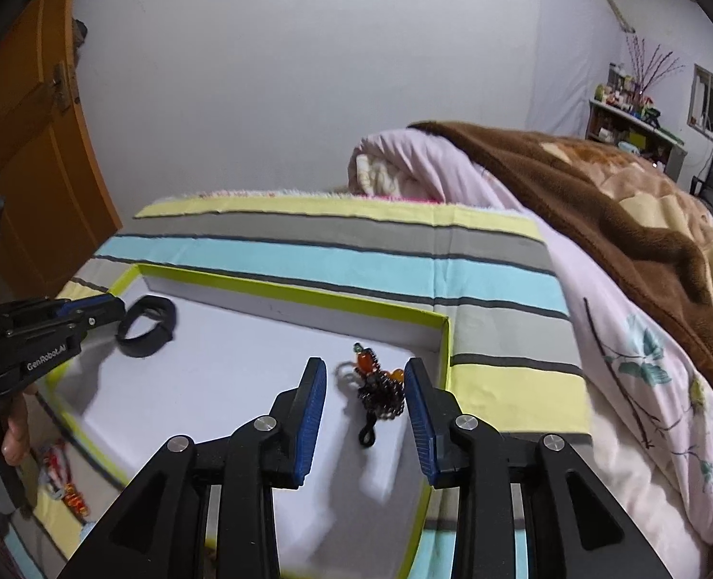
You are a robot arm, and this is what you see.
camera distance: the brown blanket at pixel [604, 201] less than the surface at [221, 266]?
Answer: No
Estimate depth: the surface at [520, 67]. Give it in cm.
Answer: 104.4cm
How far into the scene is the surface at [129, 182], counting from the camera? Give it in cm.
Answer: 94.8cm
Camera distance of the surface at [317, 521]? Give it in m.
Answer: 0.113m
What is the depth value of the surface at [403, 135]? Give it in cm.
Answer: 52.7cm
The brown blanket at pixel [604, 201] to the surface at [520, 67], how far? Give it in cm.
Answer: 131.2cm
